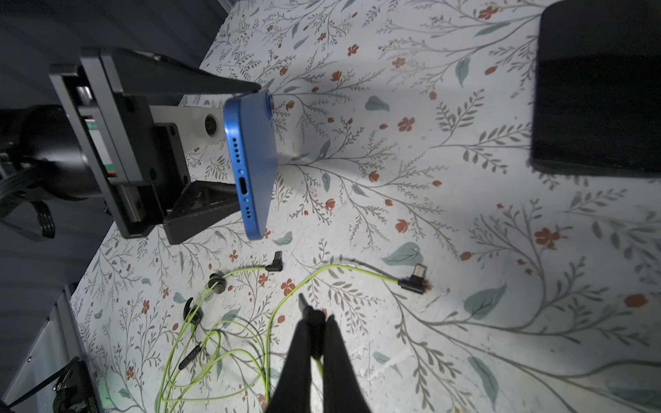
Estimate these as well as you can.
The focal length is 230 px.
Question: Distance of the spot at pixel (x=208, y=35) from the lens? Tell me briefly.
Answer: 581 mm or so.

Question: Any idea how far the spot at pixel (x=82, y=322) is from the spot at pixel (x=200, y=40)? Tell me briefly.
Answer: Around 605 mm, point to point.

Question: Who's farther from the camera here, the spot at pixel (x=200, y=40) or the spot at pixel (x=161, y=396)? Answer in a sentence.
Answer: The spot at pixel (x=200, y=40) lies farther out.

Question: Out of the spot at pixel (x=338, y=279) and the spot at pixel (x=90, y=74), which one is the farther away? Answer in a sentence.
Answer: It's the spot at pixel (x=338, y=279).

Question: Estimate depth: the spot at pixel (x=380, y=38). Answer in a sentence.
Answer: That's 290 mm.

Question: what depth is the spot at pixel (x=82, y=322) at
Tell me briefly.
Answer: Close to 404 mm.

